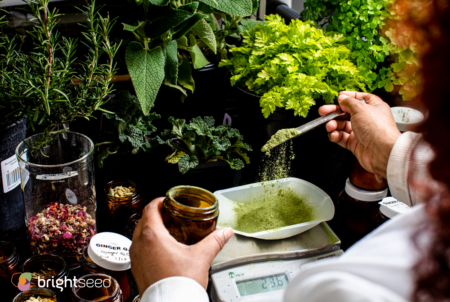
### Which is the closer of the two, the amber glass jar at pixel x=190, y=213 or the glass beaker?
Going with the amber glass jar.

### how long is the glass beaker
Give it in mm.
155 mm or so.

### Could a parallel gripper set to 45 mm close around the glass beaker? Return a boolean.
false

### Before the grasp: does the amber glass jar at pixel x=190, y=213 fit within a 39 mm grip aperture? Return a boolean.
false

